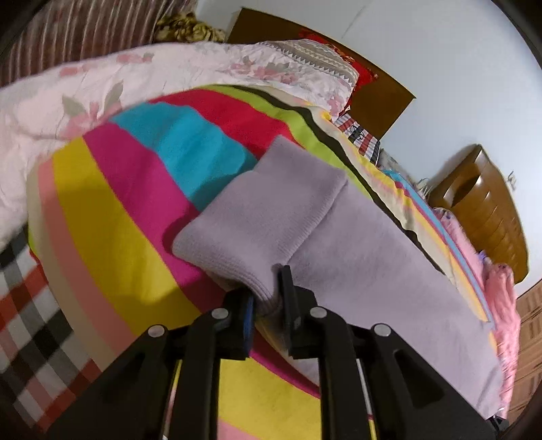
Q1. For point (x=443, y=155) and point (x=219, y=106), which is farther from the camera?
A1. Point (x=443, y=155).

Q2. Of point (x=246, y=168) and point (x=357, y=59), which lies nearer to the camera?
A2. Point (x=246, y=168).

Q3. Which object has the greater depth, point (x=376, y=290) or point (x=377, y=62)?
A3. Point (x=377, y=62).

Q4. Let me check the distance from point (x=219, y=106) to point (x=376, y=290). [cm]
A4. 23.7 cm.

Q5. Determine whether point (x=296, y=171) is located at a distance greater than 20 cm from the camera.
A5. No.

